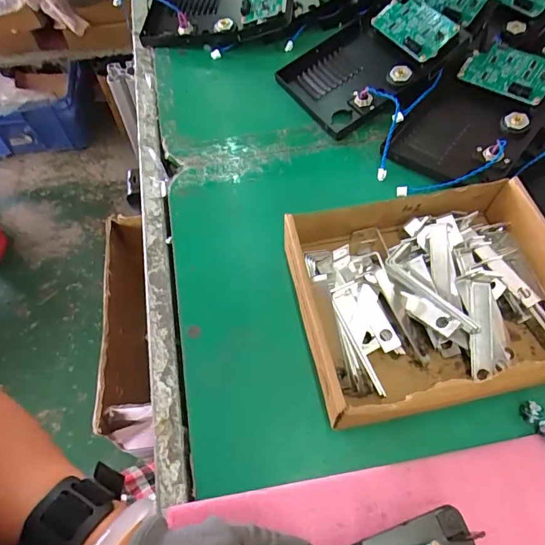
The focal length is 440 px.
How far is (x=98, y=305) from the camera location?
1.23 meters

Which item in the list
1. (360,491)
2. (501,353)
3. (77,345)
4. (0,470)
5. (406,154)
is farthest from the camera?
(77,345)

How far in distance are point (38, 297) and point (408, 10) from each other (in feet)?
3.70

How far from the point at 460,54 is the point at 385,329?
13.67 inches

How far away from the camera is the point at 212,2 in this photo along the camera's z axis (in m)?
0.64

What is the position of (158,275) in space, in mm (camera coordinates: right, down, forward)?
(-107, 3, 415)

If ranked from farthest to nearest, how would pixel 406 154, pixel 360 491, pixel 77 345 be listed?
pixel 77 345 > pixel 406 154 > pixel 360 491

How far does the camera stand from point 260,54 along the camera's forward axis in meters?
0.58

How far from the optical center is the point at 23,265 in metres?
1.27

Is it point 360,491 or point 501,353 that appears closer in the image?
point 360,491

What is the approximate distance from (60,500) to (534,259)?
0.40 metres

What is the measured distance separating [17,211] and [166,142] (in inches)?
43.15

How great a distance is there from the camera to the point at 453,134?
47.7cm

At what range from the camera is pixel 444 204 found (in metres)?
0.40

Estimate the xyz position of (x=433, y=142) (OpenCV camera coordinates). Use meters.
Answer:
(0.179, -0.144, 0.479)

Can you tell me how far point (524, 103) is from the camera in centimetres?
46.3

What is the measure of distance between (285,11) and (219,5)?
141 millimetres

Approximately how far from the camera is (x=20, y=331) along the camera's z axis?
45.46 inches

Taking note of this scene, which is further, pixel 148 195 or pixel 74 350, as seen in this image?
pixel 74 350

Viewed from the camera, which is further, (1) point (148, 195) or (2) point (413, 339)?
(1) point (148, 195)

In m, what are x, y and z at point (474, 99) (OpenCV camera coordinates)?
(0.227, -0.194, 0.482)

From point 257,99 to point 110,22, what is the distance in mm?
818

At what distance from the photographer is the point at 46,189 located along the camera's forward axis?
55.74 inches
